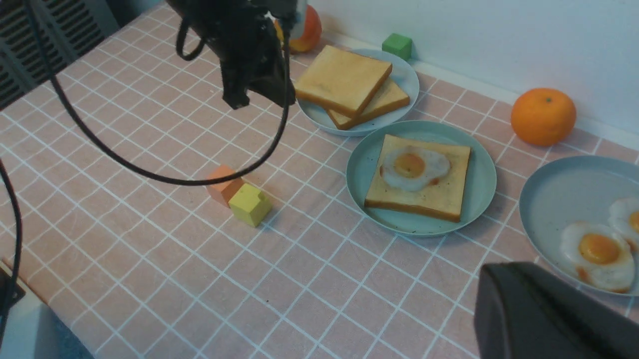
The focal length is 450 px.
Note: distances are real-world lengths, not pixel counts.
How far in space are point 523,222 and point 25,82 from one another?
1.05 meters

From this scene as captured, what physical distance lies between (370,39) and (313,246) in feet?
1.36

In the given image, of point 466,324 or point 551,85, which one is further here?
point 551,85

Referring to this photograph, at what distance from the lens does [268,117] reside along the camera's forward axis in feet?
2.31

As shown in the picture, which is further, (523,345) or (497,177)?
(497,177)

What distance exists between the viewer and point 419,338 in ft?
1.54

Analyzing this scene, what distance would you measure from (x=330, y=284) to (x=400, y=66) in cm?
38.0

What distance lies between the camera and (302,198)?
1.962 ft

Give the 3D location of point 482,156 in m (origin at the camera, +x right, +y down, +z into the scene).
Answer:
(0.199, -0.040, 0.589)

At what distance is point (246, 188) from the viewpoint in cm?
57.0

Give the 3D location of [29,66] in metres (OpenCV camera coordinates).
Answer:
(-0.657, -0.267, 0.993)

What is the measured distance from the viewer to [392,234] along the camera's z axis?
0.55 metres

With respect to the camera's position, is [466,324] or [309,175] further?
[309,175]

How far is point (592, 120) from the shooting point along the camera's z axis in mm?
628

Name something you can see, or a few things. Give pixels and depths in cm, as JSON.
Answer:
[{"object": "yellow block", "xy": [249, 204], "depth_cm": 55.5}, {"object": "green block", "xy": [397, 45], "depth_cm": 72.6}, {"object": "orange block", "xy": [218, 191], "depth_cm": 57.5}, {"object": "pale blue plate", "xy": [407, 75], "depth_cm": 70.9}]

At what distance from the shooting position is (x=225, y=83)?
47.8cm

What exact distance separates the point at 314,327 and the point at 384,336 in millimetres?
74

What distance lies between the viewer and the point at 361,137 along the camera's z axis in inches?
25.75
